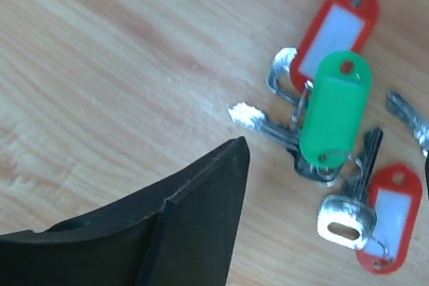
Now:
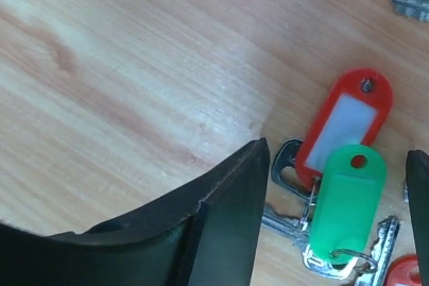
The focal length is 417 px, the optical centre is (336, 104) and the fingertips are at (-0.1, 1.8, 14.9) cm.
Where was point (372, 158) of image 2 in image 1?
[359, 65]
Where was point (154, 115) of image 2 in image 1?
[164, 25]
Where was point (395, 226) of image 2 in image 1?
[379, 134]
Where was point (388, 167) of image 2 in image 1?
[373, 74]
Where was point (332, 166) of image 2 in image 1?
[323, 71]
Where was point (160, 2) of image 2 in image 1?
out of view
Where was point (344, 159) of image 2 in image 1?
[334, 65]
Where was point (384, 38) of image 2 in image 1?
out of view
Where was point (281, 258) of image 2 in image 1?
[273, 165]
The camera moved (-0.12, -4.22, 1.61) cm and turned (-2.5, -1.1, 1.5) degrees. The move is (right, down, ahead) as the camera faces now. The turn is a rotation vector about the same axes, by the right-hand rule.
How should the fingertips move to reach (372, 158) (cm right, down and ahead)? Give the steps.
In image 1: (359, 65)
Lens distortion: small
Without the rotation = (359, 65) rotated by (2.5, 1.1, -1.5) degrees = (366, 46)
Disparity in y = 46 - 158 = -112 px
Pixels from centre = 46 - 104 = -58 px
Depth = (focal length * move down - pixels from centre * move ahead) / disparity = (417 * (-4.22) - (-58) * 1.61) / (-112) = (-1759.74 - (-93.38)) / (-112) = -1666.36 / (-112) = 14.9 cm
Right of the camera = (x - centre x) * depth / focal length = (372 - 336) * 14.9 / 417 = 1.3 cm
Down from the camera = (y - centre y) * depth / focal length = (158 - 104) * 14.9 / 417 = 1.9 cm
Offset = (right, down, depth) - fingertips = (1.3, 1.9, 14.9) - (-0.1, 1.8, 14.9) = (1.4, 0.1, 0.0) cm
Between the fingers? yes
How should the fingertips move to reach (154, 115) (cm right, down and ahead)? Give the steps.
In image 1: (164, 25)
Lens distortion: small
Without the rotation = (164, 25) rotated by (2.5, 1.1, -1.5) degrees = (170, 11)
Disparity in y = 11 - 115 = -104 px
Pixels from centre = 11 - 104 = -93 px
Depth = (focal length * move down - pixels from centre * move ahead) / disparity = (417 * (-4.22) - (-93) * 1.61) / (-104) = (-1759.74 - (-149.73)) / (-104) = -1610.01 / (-104) = 15.5 cm
Right of the camera = (x - centre x) * depth / focal length = (154 - 336) * 15.5 / 417 = -6.8 cm
Down from the camera = (y - centre y) * depth / focal length = (115 - 104) * 15.5 / 417 = 0.4 cm
Offset = (right, down, depth) - fingertips = (-6.8, 0.4, 15.5) - (-0.1, 1.8, 14.9) = (-6.7, -1.4, 0.6) cm
Between the fingers? no
